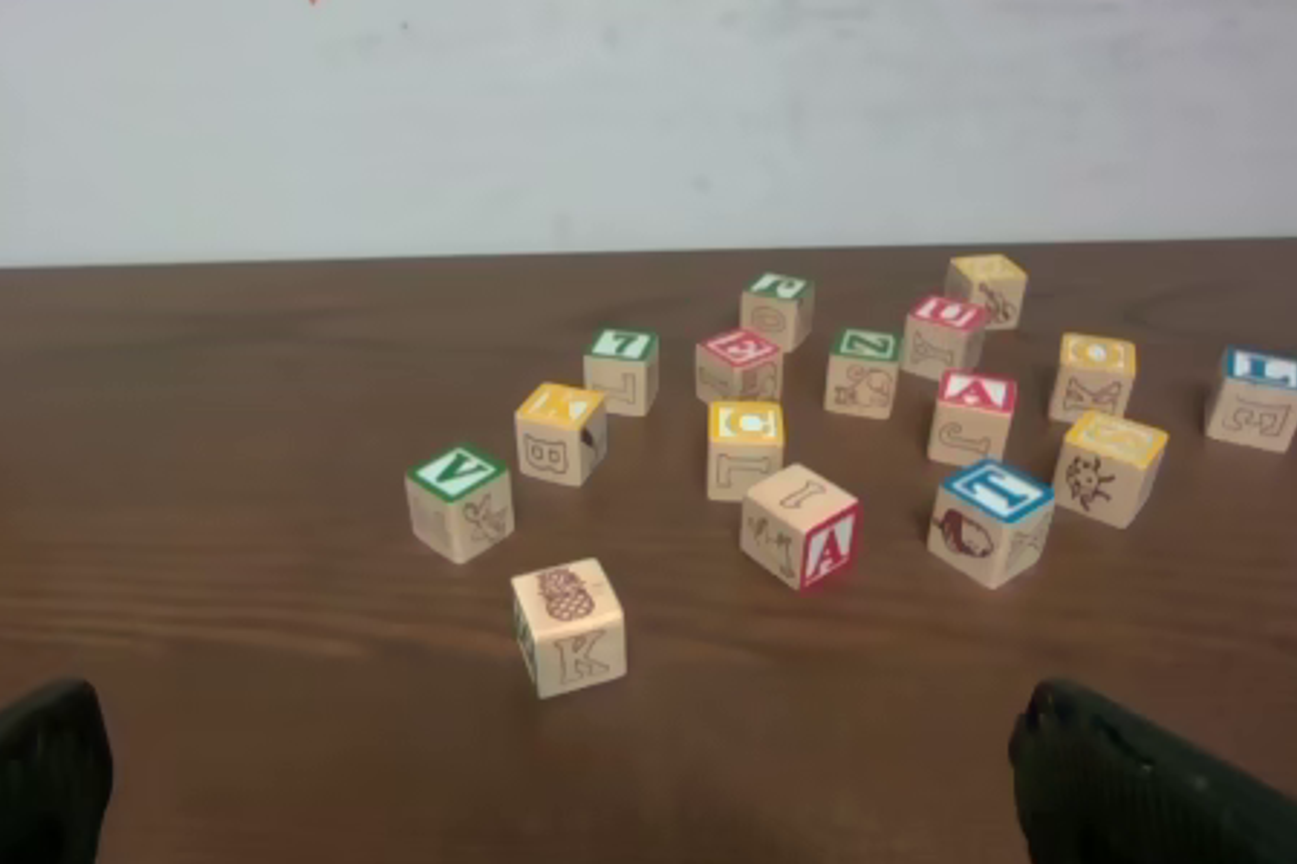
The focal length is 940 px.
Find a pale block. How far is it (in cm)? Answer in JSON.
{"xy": [561, 420], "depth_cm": 39.1}
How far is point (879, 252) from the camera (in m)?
0.591
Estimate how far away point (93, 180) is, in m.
0.624
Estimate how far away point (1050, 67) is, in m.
0.543
